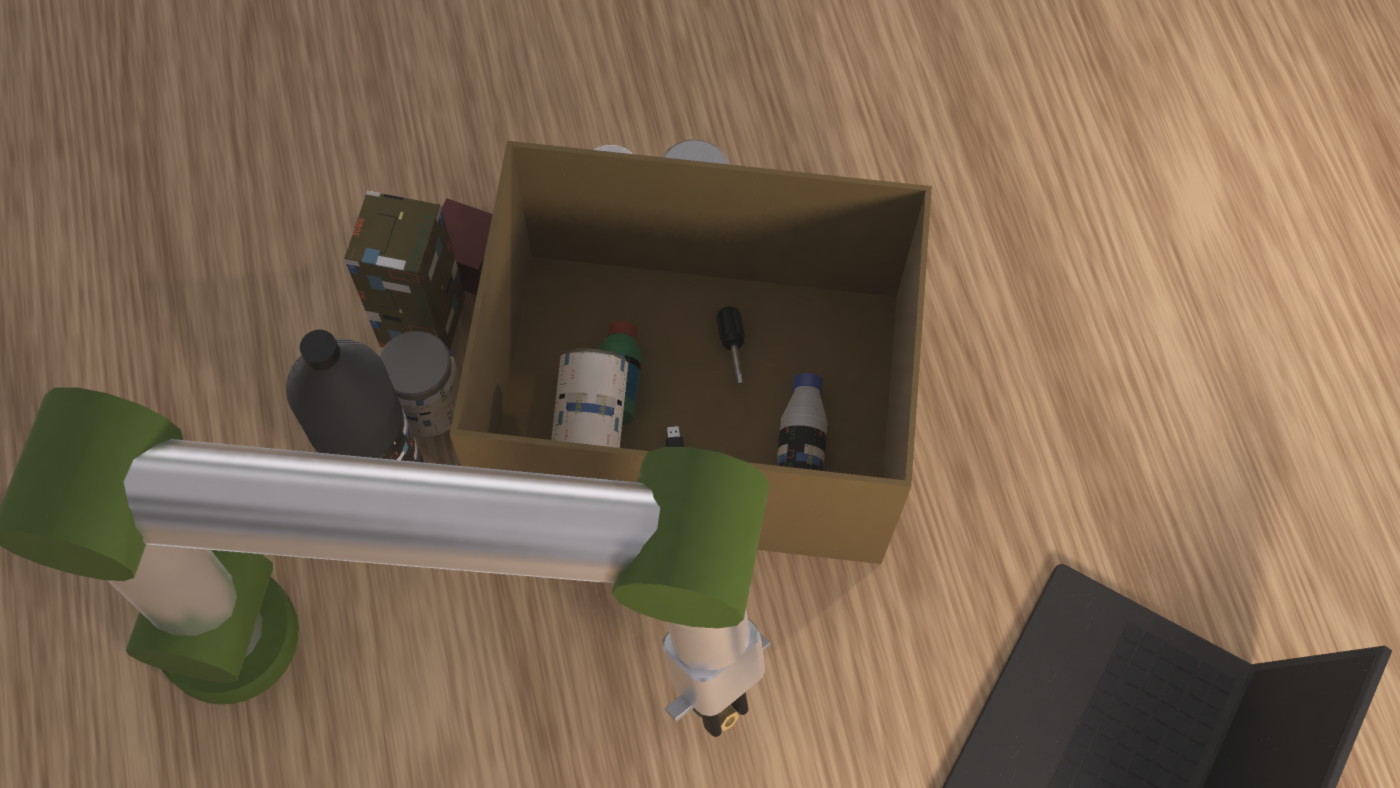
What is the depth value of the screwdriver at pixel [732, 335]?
1.62 m
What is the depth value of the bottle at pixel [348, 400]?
1.34 m
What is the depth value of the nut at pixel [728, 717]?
1.40 m
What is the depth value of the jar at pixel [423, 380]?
1.52 m
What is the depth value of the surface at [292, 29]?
1.80 m
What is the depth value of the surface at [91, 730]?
1.48 m
